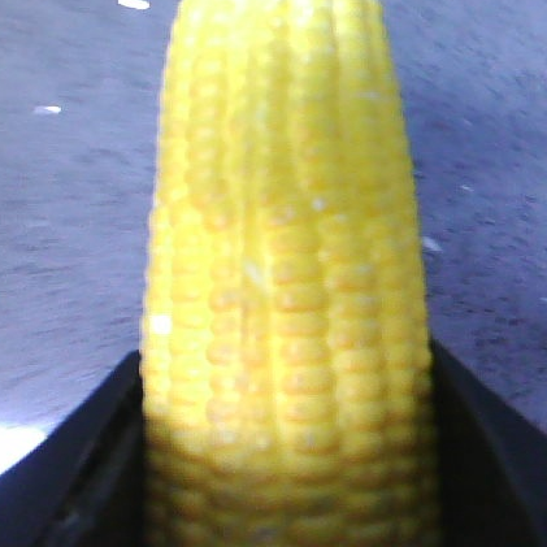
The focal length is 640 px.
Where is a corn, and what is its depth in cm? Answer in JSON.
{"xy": [286, 352], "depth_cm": 8.4}
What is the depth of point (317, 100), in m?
0.096
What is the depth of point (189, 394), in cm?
8.6
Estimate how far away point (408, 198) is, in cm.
10.3
